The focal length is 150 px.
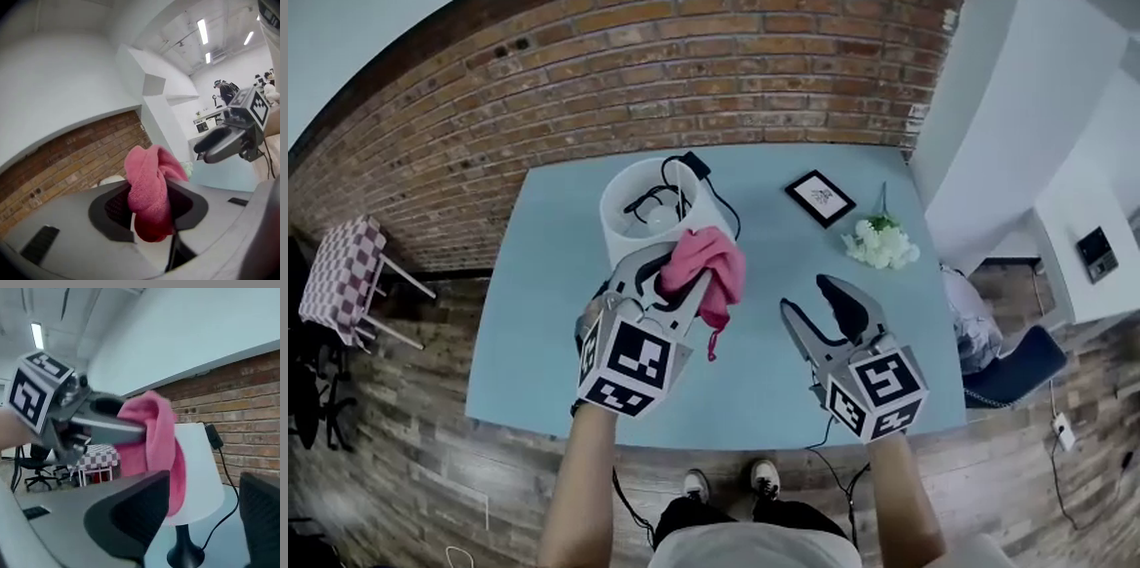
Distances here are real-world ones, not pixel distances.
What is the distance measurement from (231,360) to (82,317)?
10.807 ft

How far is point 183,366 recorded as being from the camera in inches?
30.78

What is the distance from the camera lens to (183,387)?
3.200ft

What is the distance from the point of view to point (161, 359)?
0.997 m

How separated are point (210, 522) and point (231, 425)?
0.469m

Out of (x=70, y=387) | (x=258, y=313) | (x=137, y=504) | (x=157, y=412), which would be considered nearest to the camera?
(x=137, y=504)

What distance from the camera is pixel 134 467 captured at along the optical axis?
0.218m

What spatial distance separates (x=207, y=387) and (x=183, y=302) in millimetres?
655

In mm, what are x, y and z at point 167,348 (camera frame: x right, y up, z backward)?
(157, 549, -936)

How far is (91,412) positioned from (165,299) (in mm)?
1341

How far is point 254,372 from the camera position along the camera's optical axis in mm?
505

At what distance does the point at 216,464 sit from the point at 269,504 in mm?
806

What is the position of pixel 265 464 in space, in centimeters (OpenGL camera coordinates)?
(53.3, -19.7, -49.7)

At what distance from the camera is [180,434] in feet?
0.858

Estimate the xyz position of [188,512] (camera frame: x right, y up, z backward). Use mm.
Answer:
(69, -150, -238)

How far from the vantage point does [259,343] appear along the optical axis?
36.5 cm

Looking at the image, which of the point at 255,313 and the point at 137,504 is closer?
the point at 137,504

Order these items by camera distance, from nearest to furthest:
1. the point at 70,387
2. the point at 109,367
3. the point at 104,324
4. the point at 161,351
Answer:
1. the point at 70,387
2. the point at 161,351
3. the point at 109,367
4. the point at 104,324

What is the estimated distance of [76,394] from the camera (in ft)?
0.739

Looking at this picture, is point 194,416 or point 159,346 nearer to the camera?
point 194,416

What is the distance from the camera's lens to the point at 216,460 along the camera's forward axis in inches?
29.95

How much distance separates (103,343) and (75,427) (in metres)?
3.367

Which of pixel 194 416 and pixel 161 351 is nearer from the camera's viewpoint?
pixel 194 416
